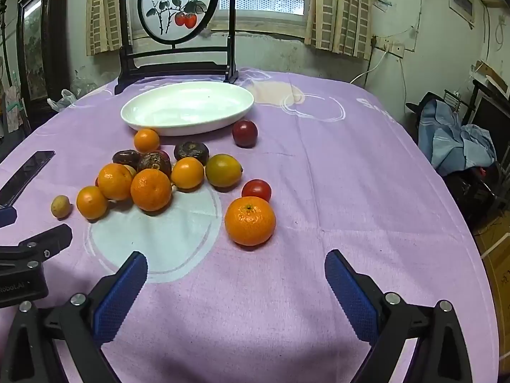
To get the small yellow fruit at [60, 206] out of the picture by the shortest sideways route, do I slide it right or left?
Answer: left
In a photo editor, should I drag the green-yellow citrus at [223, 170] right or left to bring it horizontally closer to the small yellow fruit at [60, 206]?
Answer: left
